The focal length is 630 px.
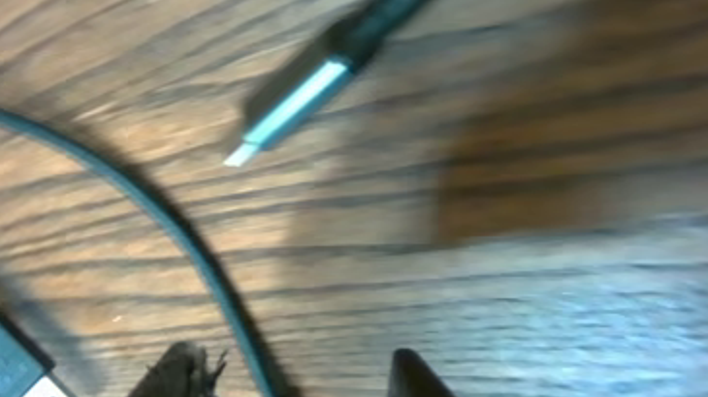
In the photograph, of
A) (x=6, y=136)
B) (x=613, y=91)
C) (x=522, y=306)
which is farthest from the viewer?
(x=6, y=136)

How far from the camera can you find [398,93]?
0.105 m

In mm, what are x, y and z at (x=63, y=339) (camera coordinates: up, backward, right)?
(-36, -160, -75)

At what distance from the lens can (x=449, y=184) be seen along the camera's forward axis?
0.109 m

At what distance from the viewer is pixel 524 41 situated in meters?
0.095

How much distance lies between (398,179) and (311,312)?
37 mm

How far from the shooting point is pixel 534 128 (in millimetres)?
100

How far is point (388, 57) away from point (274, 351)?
70 millimetres

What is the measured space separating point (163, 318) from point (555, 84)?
9.9 cm

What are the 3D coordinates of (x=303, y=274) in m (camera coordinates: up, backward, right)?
(-0.015, -0.127, -0.010)

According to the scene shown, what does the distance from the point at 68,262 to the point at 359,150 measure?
3.21 inches

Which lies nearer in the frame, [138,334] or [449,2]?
[449,2]

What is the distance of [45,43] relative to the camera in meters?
0.123

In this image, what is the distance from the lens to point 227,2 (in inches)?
4.20

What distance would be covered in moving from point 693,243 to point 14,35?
5.17 inches

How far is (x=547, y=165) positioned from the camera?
0.335ft

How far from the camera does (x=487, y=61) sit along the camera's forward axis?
0.098 m

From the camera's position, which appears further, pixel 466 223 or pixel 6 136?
pixel 6 136

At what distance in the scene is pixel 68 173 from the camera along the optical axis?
136 millimetres

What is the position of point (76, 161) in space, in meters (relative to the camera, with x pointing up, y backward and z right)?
(0.008, -0.134, -0.061)

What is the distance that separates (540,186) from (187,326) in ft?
0.277

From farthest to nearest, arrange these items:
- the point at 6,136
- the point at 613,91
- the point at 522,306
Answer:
the point at 6,136 > the point at 522,306 > the point at 613,91

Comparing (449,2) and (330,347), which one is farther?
(330,347)
